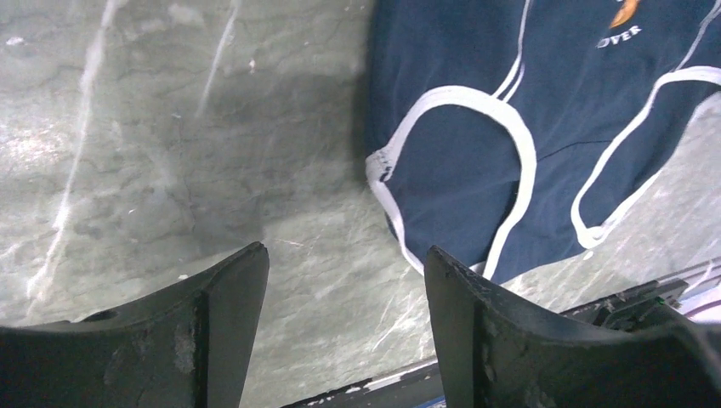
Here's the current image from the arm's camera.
Tell me the distance from the viewpoint to pixel 415,126. Use cm. Leave out the unit.
15.7
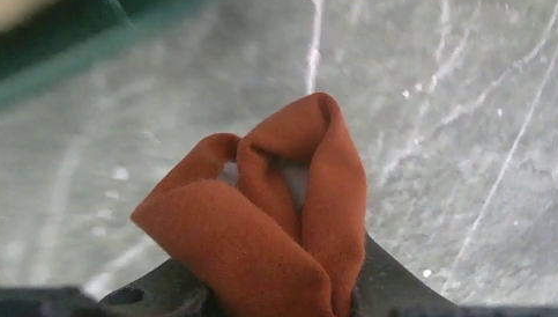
Tell me the distance from the viewpoint to pixel 348,116. Use cm. Leave out the unit.
29.4
